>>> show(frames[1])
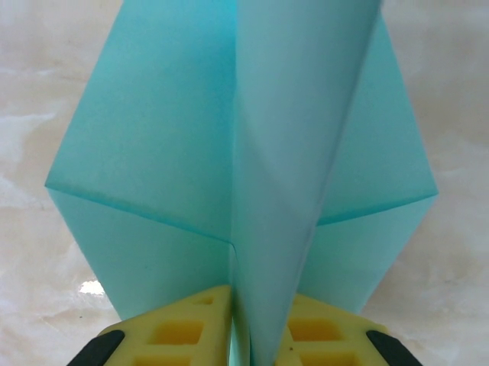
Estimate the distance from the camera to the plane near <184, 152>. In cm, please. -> 8.9
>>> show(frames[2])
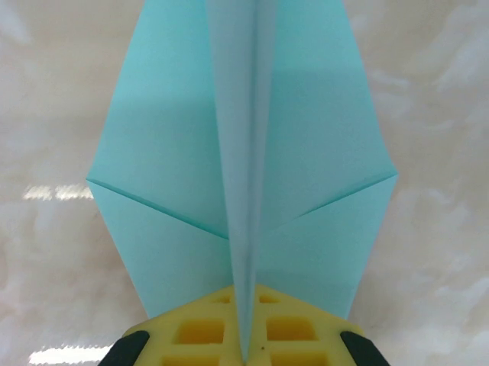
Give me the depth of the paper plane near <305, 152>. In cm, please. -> 9.6
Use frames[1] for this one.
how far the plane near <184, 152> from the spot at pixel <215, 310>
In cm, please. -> 4.5
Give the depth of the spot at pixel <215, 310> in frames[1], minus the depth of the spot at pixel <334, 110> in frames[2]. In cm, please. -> -2.3
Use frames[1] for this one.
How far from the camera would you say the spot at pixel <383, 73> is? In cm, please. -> 8.5
